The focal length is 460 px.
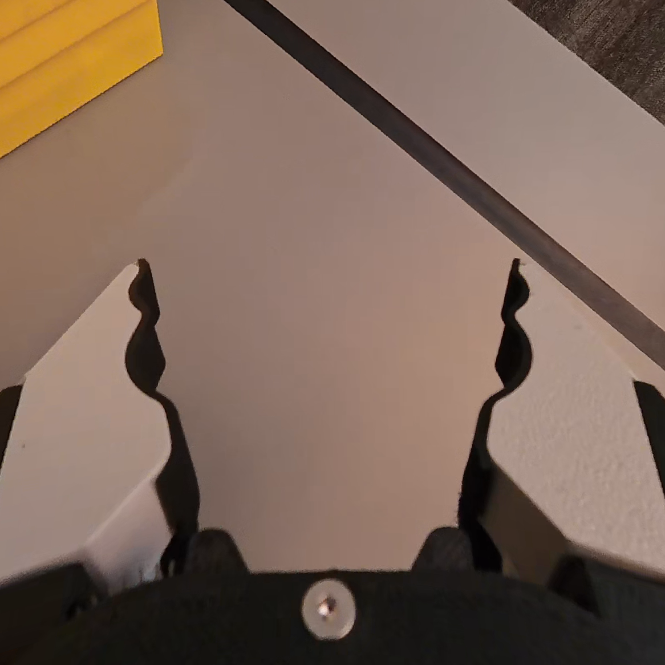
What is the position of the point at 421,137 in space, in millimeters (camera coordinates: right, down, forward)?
(66, -146, 323)

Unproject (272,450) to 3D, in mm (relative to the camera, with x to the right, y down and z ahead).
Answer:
(-34, 64, 272)

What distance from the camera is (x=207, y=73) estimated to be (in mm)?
306

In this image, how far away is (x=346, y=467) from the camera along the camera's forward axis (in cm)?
27.7

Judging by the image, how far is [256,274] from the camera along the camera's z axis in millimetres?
288

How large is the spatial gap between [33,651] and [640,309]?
14.74 inches

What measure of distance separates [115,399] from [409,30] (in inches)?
14.62

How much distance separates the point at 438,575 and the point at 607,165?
1.266ft

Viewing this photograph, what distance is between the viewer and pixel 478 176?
0.324 meters

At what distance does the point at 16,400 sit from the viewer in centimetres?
8.3

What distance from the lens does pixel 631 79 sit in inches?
50.32

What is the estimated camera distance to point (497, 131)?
0.334 meters

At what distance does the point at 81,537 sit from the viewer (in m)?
0.064

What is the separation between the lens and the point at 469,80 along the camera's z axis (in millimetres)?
338

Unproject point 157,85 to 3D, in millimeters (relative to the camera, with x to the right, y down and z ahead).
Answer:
(-120, -171, 299)
